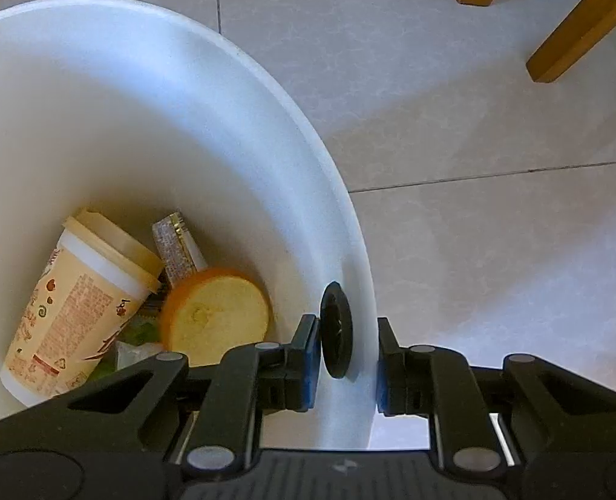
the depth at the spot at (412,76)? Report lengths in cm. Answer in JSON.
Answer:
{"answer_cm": 44.5}
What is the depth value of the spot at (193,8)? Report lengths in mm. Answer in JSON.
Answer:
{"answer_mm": 430}
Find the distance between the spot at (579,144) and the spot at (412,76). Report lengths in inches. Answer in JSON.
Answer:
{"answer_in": 10.3}
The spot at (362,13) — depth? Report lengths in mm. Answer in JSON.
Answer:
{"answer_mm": 461}
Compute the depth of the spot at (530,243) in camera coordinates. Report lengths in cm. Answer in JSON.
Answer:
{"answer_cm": 40.4}
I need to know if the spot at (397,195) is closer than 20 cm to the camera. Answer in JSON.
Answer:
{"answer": false}
